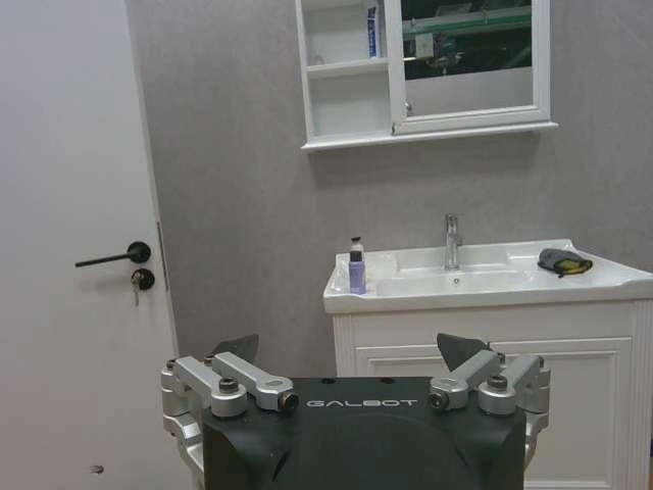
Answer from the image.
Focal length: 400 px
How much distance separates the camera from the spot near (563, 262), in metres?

approximately 1.16 m

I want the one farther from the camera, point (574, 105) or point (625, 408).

point (574, 105)

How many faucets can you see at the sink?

Just one

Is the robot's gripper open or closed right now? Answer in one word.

Open

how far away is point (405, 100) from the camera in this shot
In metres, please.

approximately 1.23 m

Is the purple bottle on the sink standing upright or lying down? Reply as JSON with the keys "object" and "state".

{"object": "purple bottle", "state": "upright"}

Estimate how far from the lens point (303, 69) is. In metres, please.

approximately 1.27 m

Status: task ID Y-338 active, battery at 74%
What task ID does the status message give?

The task ID is Y-338.

